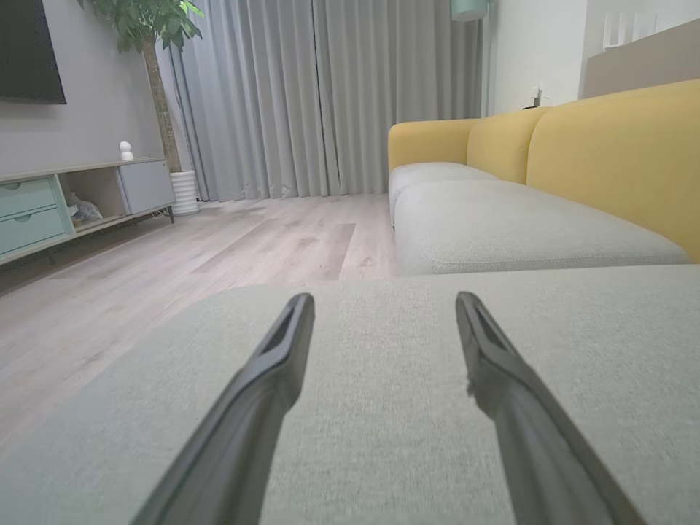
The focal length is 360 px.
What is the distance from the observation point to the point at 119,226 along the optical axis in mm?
2956

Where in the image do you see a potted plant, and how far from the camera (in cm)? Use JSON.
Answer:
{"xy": [151, 44], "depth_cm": 293.6}

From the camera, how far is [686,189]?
2.222ft

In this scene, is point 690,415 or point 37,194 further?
point 37,194

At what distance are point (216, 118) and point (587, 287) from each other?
4008 mm

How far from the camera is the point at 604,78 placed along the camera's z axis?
4.781 feet

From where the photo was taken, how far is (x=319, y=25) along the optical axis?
3.41 m

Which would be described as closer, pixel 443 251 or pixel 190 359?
pixel 190 359

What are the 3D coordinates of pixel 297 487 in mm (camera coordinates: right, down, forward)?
(-31, 133, 206)

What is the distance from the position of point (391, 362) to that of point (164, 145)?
3432 millimetres

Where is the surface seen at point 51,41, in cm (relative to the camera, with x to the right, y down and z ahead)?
(-174.3, -129.5, 218.7)

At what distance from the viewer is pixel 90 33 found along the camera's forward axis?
2606mm

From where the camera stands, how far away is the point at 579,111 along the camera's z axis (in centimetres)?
116.7

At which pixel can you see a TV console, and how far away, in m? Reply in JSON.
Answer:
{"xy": [28, 211], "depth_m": 1.781}

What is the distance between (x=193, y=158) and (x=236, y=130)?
556 mm

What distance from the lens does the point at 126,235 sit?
2.64 meters

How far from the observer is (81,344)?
1.16 m

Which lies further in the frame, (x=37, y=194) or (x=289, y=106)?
(x=289, y=106)

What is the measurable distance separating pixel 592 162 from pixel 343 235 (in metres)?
1.41
